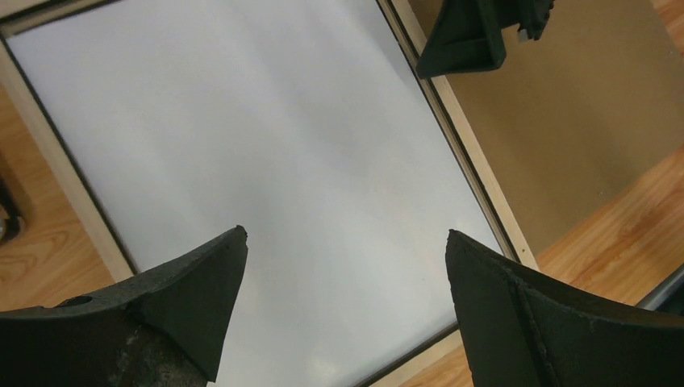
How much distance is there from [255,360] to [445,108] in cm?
30.2

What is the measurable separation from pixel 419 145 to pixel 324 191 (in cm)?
10.5

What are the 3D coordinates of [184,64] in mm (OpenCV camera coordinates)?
(-147, -119, 309)

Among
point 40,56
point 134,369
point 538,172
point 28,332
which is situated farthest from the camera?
point 538,172

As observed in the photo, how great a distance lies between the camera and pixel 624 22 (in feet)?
1.313

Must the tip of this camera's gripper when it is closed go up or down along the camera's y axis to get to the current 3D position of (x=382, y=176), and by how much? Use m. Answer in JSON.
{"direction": "up", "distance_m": 0.037}

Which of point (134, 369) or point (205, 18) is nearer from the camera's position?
point (134, 369)

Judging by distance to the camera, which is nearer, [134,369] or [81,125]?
[134,369]

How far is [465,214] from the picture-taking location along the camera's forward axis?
1.157 feet

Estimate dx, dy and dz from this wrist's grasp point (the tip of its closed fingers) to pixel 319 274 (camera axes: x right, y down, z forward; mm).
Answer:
(-25, 55, 174)

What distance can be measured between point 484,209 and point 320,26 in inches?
9.59

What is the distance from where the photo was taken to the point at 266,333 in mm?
313

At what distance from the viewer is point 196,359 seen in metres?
0.100

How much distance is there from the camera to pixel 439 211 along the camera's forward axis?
0.348 meters

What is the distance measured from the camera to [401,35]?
34.7 centimetres

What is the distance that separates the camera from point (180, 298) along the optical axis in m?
0.090

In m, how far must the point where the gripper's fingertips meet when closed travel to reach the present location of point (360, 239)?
0.185

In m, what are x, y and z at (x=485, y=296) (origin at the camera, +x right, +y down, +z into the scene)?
(0.042, 0.031, 0.107)

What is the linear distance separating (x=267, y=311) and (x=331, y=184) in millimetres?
130

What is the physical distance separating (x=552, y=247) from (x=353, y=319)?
0.744 ft

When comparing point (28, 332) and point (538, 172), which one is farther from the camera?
point (538, 172)

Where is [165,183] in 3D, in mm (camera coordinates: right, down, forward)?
(-159, -12, 303)

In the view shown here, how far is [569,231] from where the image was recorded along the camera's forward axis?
375mm

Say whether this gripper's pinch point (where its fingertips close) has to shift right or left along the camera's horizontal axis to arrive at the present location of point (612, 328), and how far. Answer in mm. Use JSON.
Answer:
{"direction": "right", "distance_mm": 45}

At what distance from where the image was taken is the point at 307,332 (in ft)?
1.048

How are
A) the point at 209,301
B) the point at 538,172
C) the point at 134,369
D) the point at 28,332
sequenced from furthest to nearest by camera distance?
the point at 538,172, the point at 209,301, the point at 134,369, the point at 28,332

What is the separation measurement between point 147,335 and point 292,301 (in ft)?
0.826
